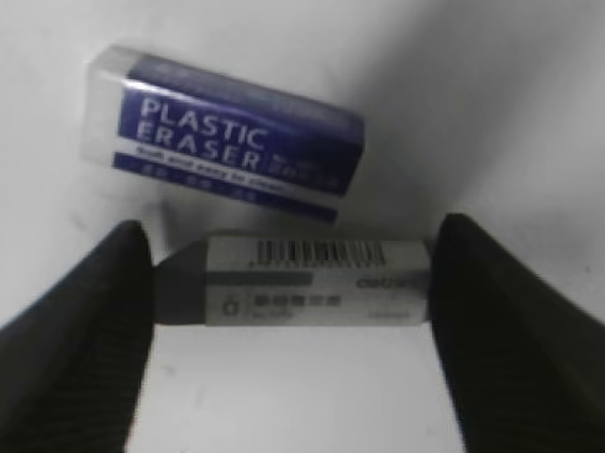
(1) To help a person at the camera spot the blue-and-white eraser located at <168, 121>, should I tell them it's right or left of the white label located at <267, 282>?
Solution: left
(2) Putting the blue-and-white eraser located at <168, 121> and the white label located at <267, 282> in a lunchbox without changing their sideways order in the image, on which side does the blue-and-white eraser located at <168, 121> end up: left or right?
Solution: left
